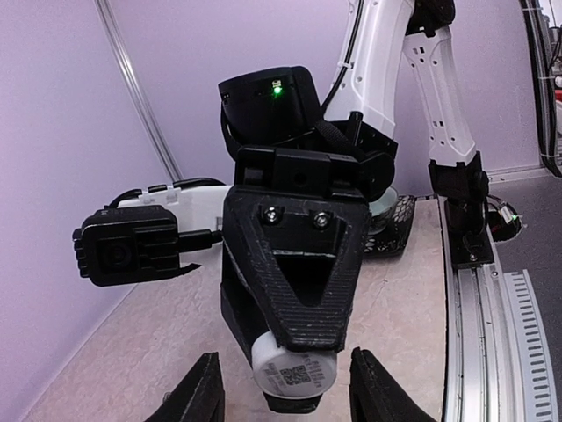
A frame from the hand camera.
Which one is less deep in the scene, the spot at [405, 91] or the spot at [140, 97]? Answer: The spot at [405, 91]
How far are the spot at [396, 102] and the spot at [109, 52] from each other? Answer: Approx. 81.2 centimeters
Is it the spot at [109, 52] or the spot at [533, 60] that's closer to the camera? Answer: The spot at [533, 60]
What's the depth of the spot at [151, 272] in this frame? Answer: Approx. 14.4 centimeters
Camera distance of the spot at [329, 51]? Answer: Approx. 61.0 centimeters
Judging from the image, how far is the spot at [151, 272] from the spot at [405, 91]? Answer: Approx. 62.3 centimeters
